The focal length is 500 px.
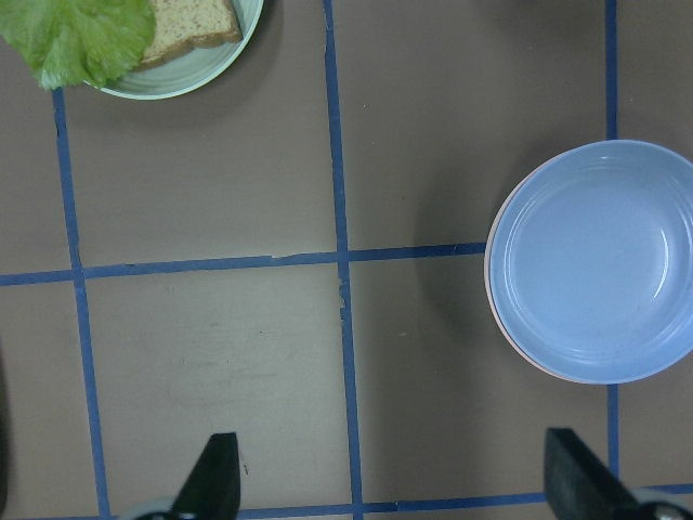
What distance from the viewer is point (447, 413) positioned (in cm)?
46.5

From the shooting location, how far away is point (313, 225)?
45.0 centimetres

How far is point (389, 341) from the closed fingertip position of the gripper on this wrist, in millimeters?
301

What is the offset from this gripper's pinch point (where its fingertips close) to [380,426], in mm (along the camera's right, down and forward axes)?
(17, 95, 307)

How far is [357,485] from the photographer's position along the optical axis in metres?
0.472

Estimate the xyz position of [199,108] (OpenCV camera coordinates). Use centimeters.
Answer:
(-13.1, -13.5, 44.1)

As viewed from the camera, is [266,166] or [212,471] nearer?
[212,471]

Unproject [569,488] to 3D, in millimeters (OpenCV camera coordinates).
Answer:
(57, 58, 130)

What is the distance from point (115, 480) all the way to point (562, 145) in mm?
512

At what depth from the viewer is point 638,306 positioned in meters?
0.447

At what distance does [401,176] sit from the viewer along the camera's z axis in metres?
0.445

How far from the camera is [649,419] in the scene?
465 mm

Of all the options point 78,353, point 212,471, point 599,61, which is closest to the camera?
point 212,471

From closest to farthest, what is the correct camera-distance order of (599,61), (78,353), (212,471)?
(212,471) < (599,61) < (78,353)

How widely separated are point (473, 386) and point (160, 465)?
0.301m

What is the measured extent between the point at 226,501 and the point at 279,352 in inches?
13.02

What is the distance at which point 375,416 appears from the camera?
1.530 ft

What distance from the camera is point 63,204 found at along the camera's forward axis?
1.477 feet

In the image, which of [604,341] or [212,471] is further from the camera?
[604,341]

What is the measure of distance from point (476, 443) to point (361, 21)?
394mm

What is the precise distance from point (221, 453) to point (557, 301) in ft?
1.256

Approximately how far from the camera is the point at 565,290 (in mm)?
446

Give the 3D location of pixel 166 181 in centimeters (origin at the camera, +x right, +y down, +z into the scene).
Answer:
(-16.3, -7.2, 44.7)

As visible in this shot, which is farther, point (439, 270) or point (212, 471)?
point (439, 270)

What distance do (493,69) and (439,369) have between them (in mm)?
271

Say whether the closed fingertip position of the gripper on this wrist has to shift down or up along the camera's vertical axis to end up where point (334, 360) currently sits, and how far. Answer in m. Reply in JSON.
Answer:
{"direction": "down", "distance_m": 0.033}

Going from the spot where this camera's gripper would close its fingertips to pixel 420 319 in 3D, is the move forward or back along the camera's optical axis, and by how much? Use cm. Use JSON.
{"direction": "forward", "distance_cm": 29.7}
